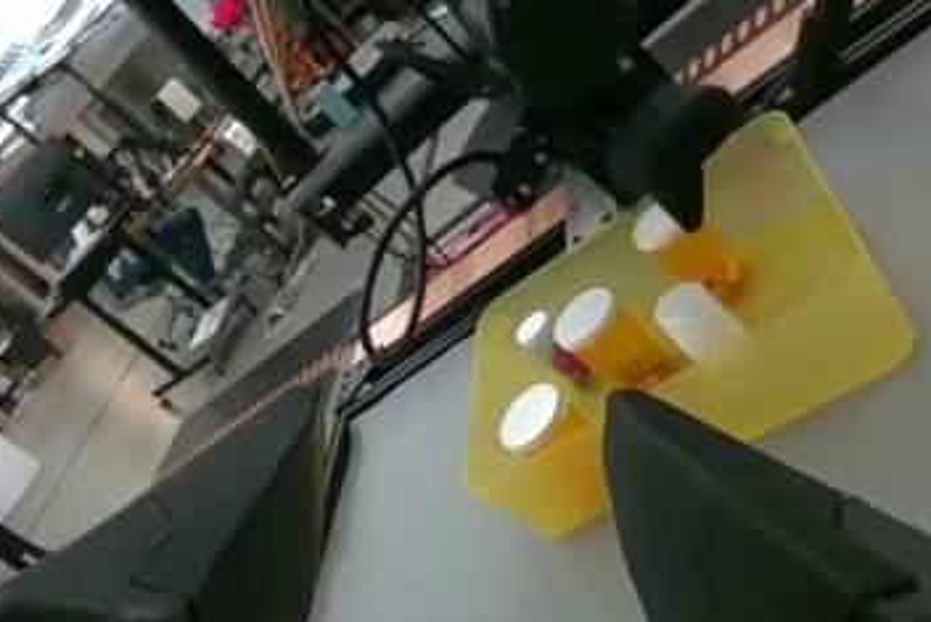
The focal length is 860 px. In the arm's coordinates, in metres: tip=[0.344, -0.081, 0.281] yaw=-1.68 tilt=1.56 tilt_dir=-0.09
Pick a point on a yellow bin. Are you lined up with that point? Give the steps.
Yellow bin: at (815, 305)
Going straight down, the gripper lands: below the image
Offset right in the image ~ 0.075 m
Offset up in the image ~ 0.268 m
Image right, in the arm's axes = (cos(yaw), sin(yaw)) = (cos(-1.68), sin(-1.68)) = (-0.109, -0.994)
Image up, in the arm's axes = (-sin(yaw), cos(yaw)) = (0.994, -0.109)
Move = offset right * image right + offset up * image up = 0.075 * (-0.109, -0.994) + 0.268 * (0.994, -0.109) = (0.258, -0.104) m
New position = tip + move = (0.344, -0.081) + (0.258, -0.104) = (0.602, -0.185) m
Distance to move = sqrt(0.258**2 + (-0.104)**2) = 0.278 m
Lined up (within 0.02 m)? 0.278 >= 0.02, so no
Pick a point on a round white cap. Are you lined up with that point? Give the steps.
Round white cap: at (532, 414)
Going straight down, the gripper lands: below the image
Offset right in the image ~ -0.077 m
Offset up in the image ~ 0.342 m
Image right, in the arm's axes = (cos(yaw), sin(yaw)) = (cos(-1.68), sin(-1.68)) = (-0.109, -0.994)
Image up, in the arm's axes = (-sin(yaw), cos(yaw)) = (0.994, -0.109)
Move = offset right * image right + offset up * image up = -0.077 * (-0.109, -0.994) + 0.342 * (0.994, -0.109) = (0.348, 0.039) m
New position = tip + move = (0.344, -0.081) + (0.348, 0.039) = (0.692, -0.042) m
Distance to move = sqrt(0.348**2 + 0.039**2) = 0.350 m
Lined up (within 0.02 m)? 0.350 >= 0.02, so no
